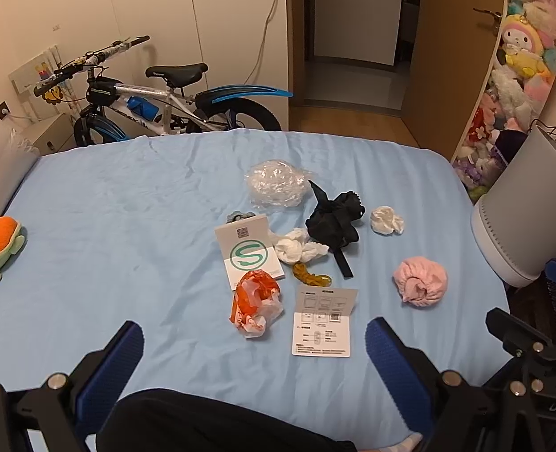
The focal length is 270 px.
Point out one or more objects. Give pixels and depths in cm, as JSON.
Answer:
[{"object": "blue bed", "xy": [119, 234], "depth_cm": 50.8}, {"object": "leaflet", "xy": [323, 321], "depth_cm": 40.0}]

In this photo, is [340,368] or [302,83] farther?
[302,83]

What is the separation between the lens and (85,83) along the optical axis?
3.598ft

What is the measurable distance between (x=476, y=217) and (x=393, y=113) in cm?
165.2

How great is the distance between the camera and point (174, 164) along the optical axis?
2.119 feet

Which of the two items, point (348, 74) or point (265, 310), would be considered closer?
point (265, 310)

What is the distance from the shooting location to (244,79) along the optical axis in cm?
117.1

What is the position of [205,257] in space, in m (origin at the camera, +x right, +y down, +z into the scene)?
(-0.128, 0.054, 0.467)

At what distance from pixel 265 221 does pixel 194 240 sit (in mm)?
144

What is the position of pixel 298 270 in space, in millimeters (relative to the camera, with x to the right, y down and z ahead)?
(33, 73, 444)

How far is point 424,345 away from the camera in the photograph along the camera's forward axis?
1.203 ft

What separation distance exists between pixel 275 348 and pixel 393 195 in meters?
0.409

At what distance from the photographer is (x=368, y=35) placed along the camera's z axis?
2255mm

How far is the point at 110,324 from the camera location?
0.380 m

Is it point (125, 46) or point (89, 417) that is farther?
point (125, 46)

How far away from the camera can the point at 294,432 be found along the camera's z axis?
0.245m

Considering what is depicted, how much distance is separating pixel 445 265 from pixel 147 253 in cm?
57.8

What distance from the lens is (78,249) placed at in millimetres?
483
